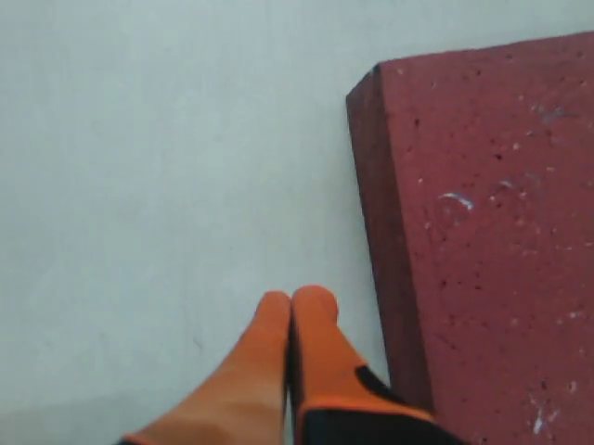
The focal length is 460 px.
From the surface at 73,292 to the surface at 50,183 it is 4.2 cm.
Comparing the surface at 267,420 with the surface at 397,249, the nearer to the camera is the surface at 267,420.
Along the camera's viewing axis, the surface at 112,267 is 17.2 cm out.
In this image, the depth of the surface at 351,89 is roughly 18.4 cm.
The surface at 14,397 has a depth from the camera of 16.8 cm.
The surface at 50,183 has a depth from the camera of 17.2 cm.
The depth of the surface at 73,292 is 17.1 cm.
